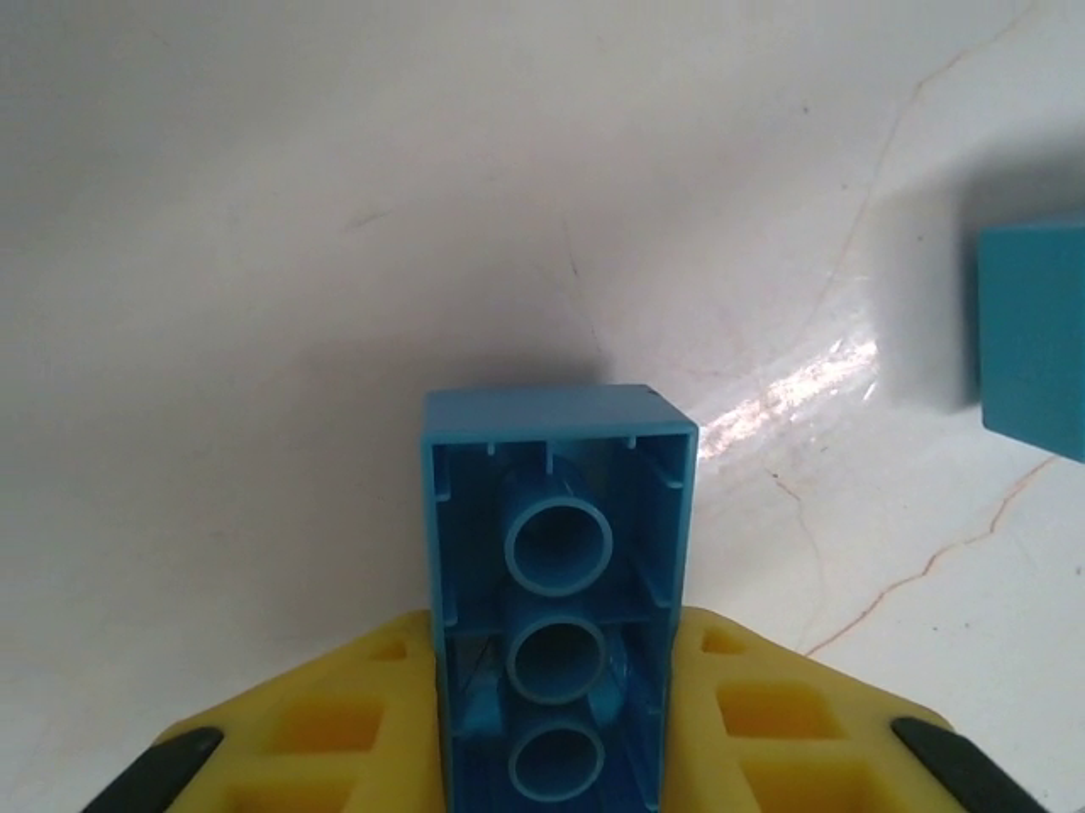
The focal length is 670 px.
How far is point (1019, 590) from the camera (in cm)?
11.9
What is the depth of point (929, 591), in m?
0.117
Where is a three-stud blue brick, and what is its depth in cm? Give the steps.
Pixel: (1029, 261)
Edges: (1031, 224), (1031, 442)
Size in the image = 442 - 224 = 218 px
True size ≈ 3.1 cm
Depth = focal length * true size / size in the image = 670 * 3.1 / 218 = 9.5 cm
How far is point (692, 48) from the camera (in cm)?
9.2
